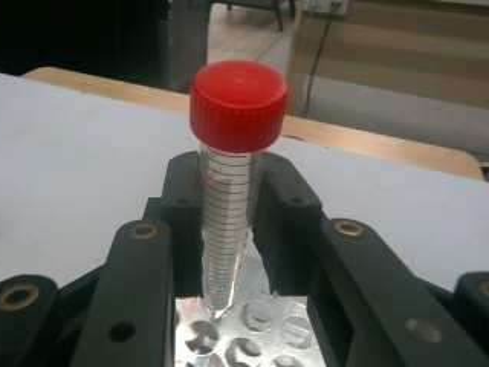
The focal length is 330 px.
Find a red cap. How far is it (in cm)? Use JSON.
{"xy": [237, 90], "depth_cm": 6.2}
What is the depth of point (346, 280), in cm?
6.0
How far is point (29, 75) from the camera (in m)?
0.66
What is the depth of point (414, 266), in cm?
30.0
